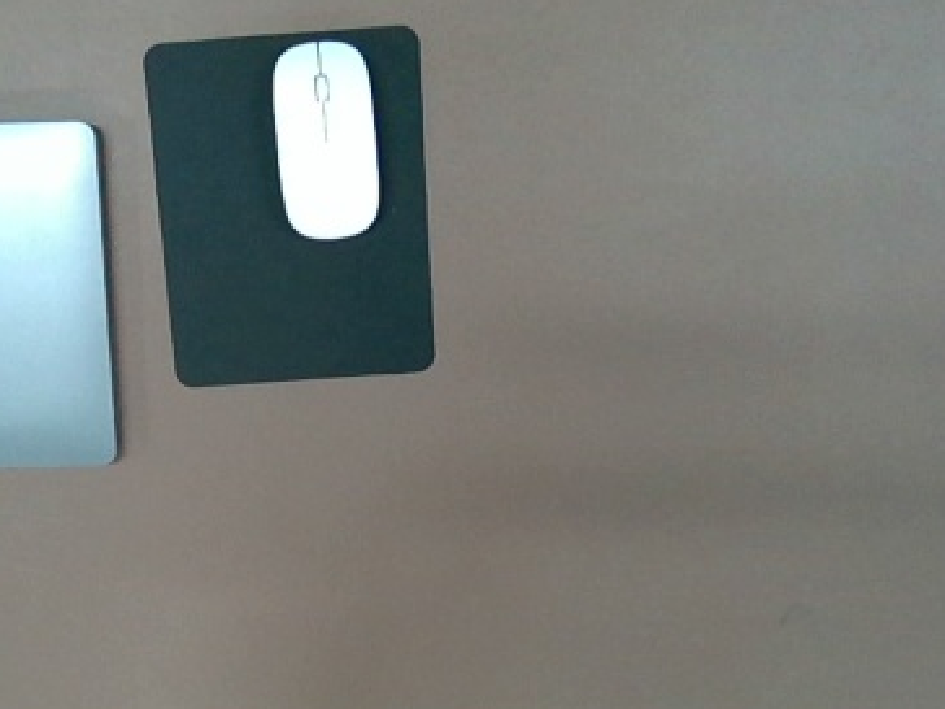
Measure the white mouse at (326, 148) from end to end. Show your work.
Actual size ~ 11.4 cm
Opposite edges: (318, 41), (334, 238)
Size in the image = sqrt((334 - 318)**2 + (238 - 41)**2) = 198 px
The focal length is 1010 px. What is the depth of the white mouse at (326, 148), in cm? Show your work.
Distance from the camera = focal length * actual size / size in the image = 1010 * 11.4 / 198 = 58.2 cm
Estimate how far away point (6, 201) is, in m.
0.607
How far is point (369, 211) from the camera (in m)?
0.612
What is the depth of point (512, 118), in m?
0.608
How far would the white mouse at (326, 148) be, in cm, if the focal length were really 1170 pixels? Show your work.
Distance from the camera = focal length * actual size / size in the image = 1170 * 11.4 / 198 = 67.4 cm
